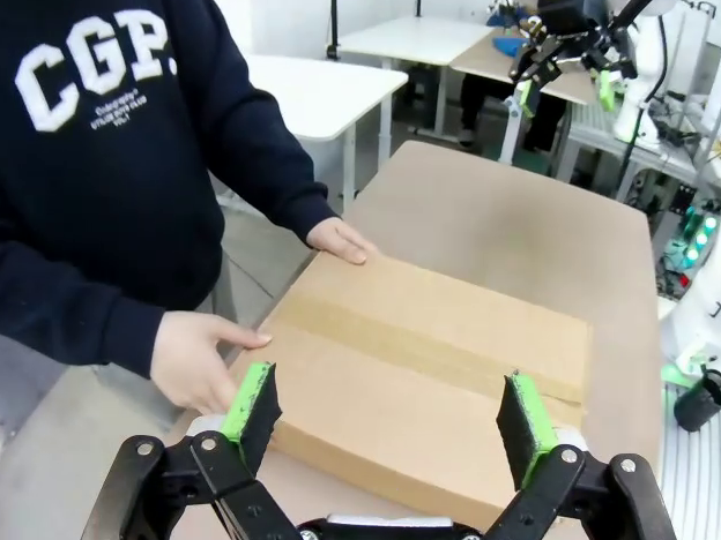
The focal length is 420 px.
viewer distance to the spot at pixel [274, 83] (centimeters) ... 128
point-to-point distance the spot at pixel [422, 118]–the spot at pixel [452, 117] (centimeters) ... 21
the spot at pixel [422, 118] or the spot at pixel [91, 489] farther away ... spot at pixel [422, 118]
